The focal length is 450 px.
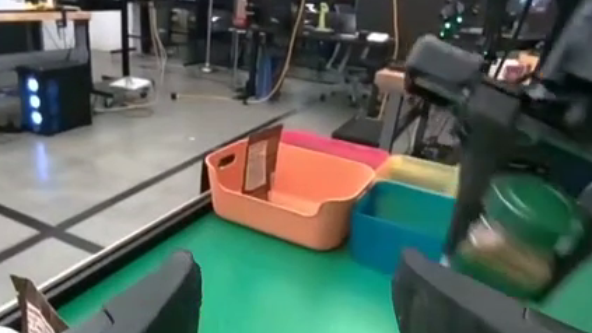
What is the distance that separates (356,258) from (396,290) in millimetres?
472

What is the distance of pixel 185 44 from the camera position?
19.680ft

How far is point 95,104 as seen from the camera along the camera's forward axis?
168.99 inches

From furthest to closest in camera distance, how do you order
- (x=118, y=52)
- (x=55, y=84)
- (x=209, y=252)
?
1. (x=118, y=52)
2. (x=55, y=84)
3. (x=209, y=252)

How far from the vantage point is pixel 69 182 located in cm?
272.2

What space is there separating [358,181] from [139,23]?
18.954 feet

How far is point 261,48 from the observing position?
16.763 feet

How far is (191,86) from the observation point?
542.2cm

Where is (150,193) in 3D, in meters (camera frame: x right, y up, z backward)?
(-0.895, -0.167, -2.705)

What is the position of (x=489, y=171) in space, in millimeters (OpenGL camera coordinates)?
(100, -3, -247)

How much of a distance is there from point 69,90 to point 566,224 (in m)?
3.87

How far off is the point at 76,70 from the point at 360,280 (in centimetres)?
363.2

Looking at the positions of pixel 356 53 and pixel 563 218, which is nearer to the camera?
pixel 563 218

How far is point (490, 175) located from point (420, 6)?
4.48m

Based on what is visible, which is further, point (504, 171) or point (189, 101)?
point (189, 101)

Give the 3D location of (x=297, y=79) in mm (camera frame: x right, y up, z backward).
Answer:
(0, 1110, -5902)

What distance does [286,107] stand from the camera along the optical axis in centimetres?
500.1

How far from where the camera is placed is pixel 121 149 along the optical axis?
3.38 m

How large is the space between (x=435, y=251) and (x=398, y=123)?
1877 millimetres

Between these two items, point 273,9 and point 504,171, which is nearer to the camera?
point 504,171

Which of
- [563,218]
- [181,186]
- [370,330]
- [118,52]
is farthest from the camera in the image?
[118,52]

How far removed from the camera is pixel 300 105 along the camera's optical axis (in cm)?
508.5

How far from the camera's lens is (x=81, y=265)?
0.45 metres
